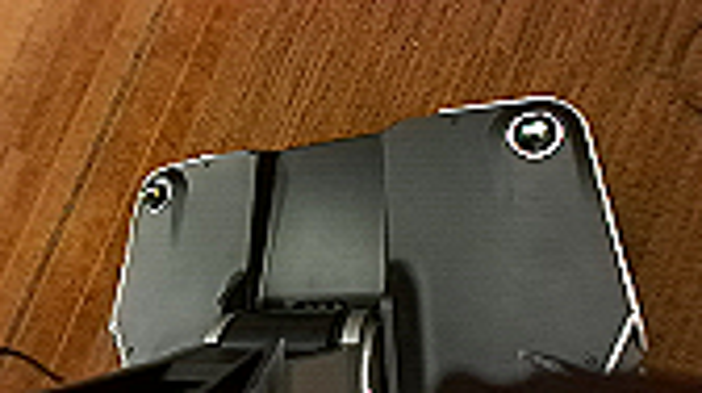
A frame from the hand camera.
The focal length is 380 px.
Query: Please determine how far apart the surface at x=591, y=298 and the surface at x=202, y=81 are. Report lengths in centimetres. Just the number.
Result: 93.0
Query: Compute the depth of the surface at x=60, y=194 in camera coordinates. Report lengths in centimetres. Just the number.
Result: 105.2
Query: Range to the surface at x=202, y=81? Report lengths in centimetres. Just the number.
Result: 95.2
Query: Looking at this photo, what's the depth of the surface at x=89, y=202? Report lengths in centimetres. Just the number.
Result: 100.4
